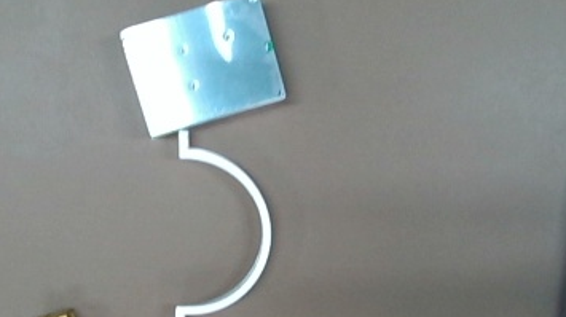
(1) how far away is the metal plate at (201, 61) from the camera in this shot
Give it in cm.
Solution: The depth is 56.2 cm.
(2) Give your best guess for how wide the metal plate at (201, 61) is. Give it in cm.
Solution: About 13.1 cm, judging by the image.
